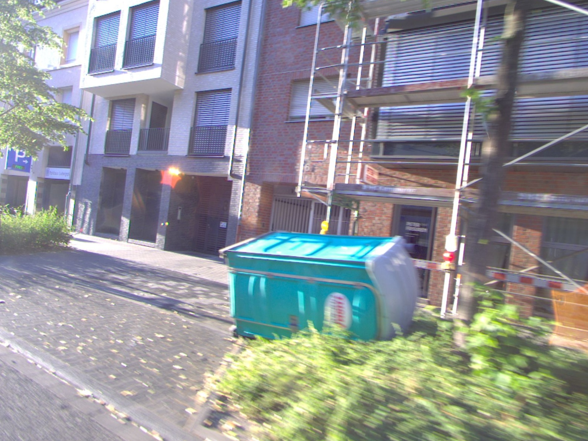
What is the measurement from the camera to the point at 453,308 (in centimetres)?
821

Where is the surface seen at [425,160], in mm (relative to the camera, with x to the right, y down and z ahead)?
(2869, -1263, 7862)

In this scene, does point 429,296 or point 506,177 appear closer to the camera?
point 506,177

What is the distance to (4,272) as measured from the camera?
23.5ft

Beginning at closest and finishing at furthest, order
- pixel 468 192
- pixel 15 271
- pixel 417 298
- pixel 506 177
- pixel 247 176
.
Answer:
1. pixel 506 177
2. pixel 417 298
3. pixel 15 271
4. pixel 468 192
5. pixel 247 176

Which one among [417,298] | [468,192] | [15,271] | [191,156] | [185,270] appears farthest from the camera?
[191,156]

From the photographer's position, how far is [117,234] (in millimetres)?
16399

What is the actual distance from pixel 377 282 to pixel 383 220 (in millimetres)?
5826

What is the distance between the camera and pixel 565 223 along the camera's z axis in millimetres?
7722

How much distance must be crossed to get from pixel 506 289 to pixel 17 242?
11514 millimetres

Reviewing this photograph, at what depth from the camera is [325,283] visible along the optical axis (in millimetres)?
3998

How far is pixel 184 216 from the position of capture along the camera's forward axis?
47.2 ft

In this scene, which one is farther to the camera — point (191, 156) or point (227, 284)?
point (191, 156)

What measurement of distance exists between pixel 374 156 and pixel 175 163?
8135 millimetres

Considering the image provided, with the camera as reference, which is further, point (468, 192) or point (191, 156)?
point (191, 156)

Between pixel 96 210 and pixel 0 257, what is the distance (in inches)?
300

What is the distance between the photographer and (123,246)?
13.8 metres

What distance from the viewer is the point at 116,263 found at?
32.1ft

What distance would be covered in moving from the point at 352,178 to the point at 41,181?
17011 mm

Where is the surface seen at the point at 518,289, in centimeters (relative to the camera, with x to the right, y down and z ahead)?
(481, 142, 755)

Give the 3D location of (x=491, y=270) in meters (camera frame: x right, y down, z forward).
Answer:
(1.79, 0.43, 3.22)

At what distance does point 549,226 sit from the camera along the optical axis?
9045 mm

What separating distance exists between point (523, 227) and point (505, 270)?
1148mm
